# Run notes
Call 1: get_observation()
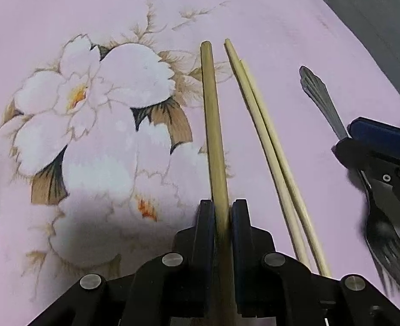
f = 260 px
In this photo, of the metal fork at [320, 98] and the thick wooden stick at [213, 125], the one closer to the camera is the thick wooden stick.
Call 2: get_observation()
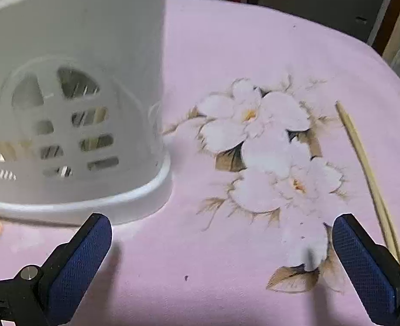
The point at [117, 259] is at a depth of 132 millimeters.
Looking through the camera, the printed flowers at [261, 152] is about 186 millimeters away.
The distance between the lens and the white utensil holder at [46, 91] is 79 millimeters.
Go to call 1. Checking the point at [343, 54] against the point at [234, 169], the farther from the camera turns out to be the point at [343, 54].
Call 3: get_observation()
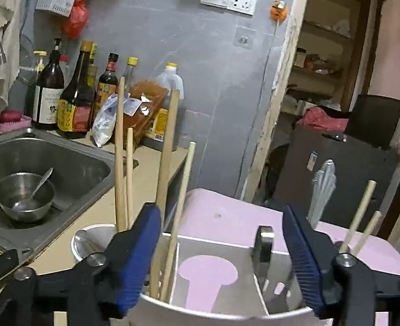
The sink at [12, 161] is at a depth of 554 millimeters.
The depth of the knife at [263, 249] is 172 millimeters.
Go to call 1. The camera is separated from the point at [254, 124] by 154 millimeters.
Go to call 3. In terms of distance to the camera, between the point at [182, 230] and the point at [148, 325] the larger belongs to the point at [182, 230].
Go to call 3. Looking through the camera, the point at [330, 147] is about 1147 millimeters away.
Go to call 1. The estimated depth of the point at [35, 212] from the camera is 105 millimeters.
